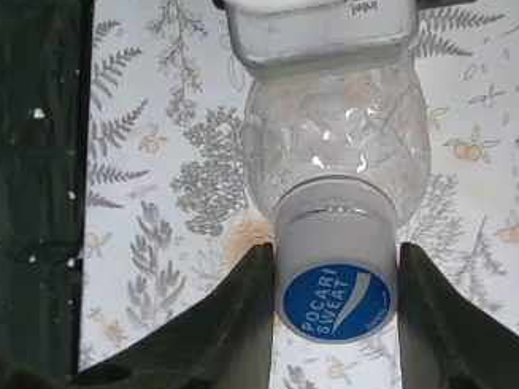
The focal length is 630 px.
length of the cap: 0.038 m
the cap observed depth: 0.136 m
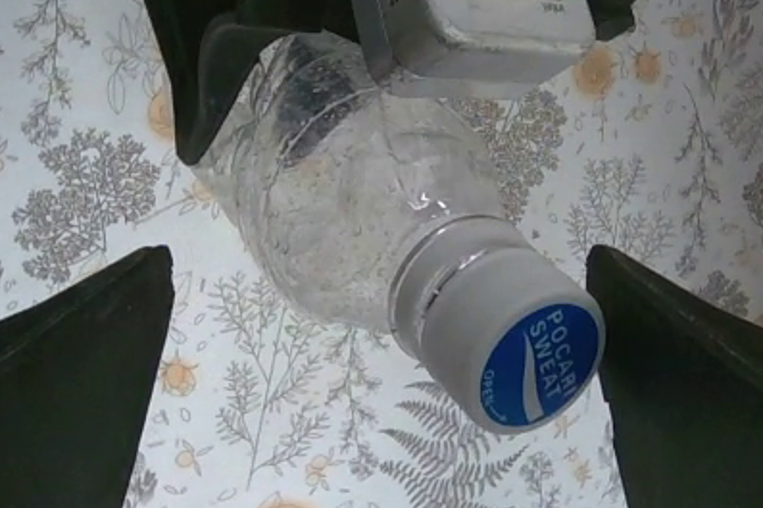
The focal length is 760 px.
the cap observed depth: 0.124 m
